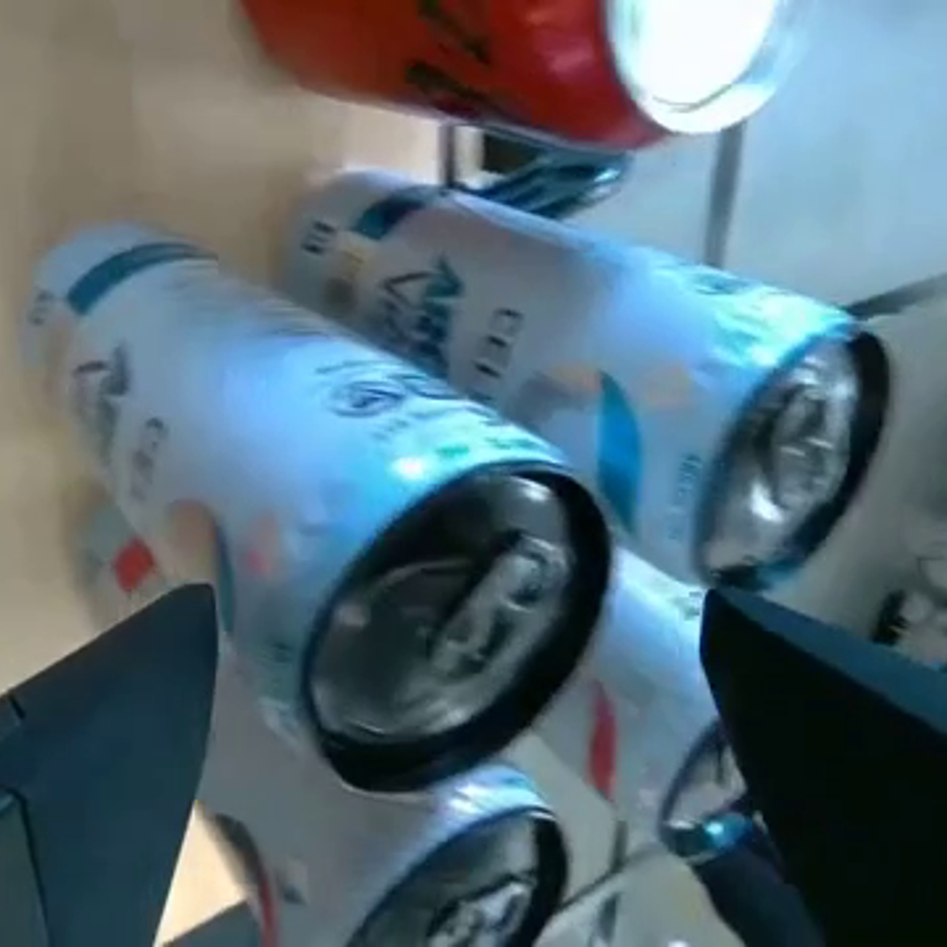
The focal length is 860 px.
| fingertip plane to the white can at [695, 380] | 4.3 cm |
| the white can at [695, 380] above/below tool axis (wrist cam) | up: 2.1 cm |
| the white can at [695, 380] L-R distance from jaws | right: 3.8 cm |
